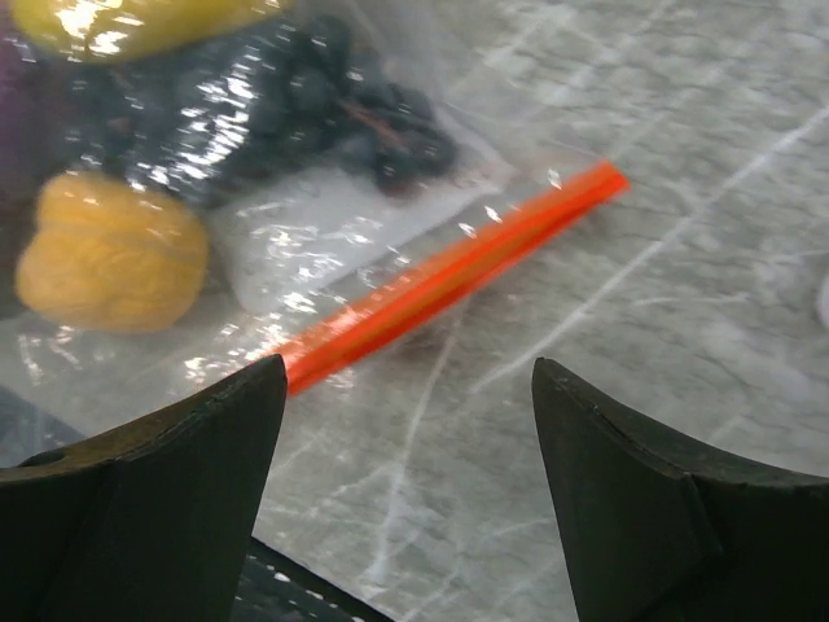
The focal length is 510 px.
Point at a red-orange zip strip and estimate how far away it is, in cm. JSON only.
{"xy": [308, 355], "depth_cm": 20.9}
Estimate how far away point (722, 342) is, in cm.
20.8
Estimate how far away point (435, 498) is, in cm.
21.7
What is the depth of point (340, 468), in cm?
22.1
